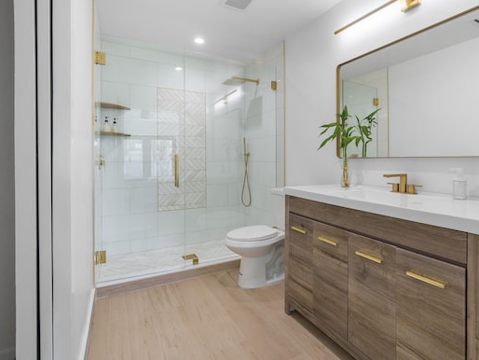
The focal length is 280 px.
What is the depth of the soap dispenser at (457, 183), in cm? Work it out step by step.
Edges: (458, 167), (460, 199)
Actual span ~ 16.6 cm
Span in pixels = sqrt((460 - 458)**2 + (199 - 167)**2) = 32 px
Distance = focal length * actual span / span in pixels = 280 * 16.6 / 32 = 145.2 cm
